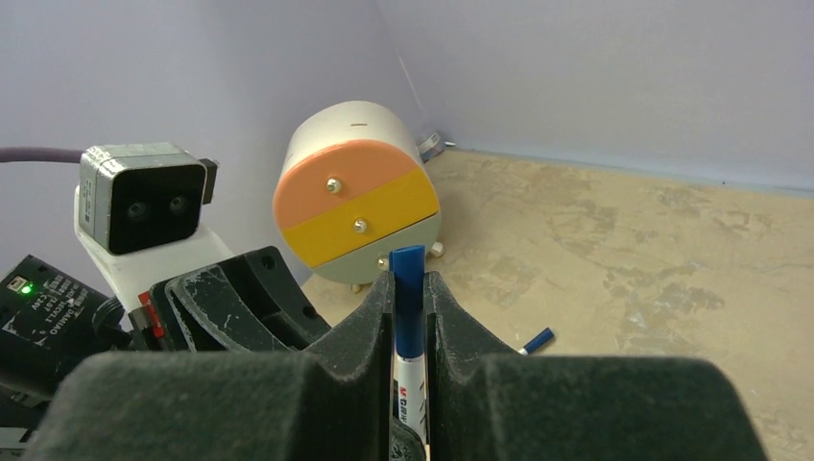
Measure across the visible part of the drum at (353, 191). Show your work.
Physical size ≈ 22.6 cm
Edges: (278, 229), (421, 159)
Apparent size = √((421 - 278)² + (229 - 159)²) = 159 px
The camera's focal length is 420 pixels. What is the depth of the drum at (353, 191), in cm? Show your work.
Distance = focal length × physical size / apparent size = 420 × 22.6 / 159 = 59.7 cm
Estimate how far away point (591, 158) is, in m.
0.699
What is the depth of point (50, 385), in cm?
19.6
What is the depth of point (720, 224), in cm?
51.6
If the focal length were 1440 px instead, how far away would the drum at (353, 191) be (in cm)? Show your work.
Distance = focal length × physical size / apparent size = 1440 × 22.6 / 159 = 204.7 cm
